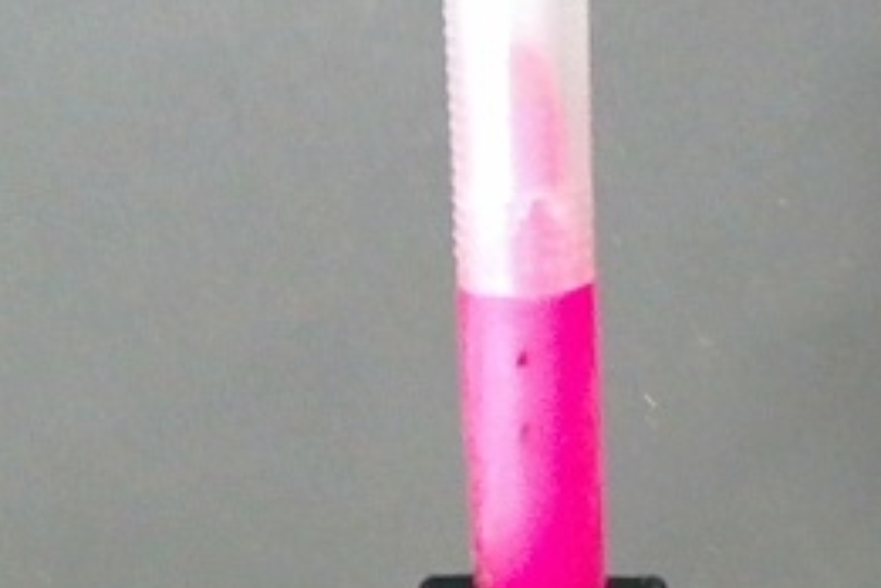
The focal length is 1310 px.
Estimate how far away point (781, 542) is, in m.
0.437
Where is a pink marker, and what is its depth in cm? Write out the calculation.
Location: (518, 15)
Opposite edges: (472, 487), (600, 483)
Span in the image = sqrt((600 - 472)^2 + (487 - 483)^2) = 128 px
Physical span: about 1.3 cm
Distance = focal length * physical span / span in the image = 1310 * 1.3 / 128 = 13.3 cm
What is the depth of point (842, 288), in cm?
41.3
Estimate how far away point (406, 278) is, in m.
0.429
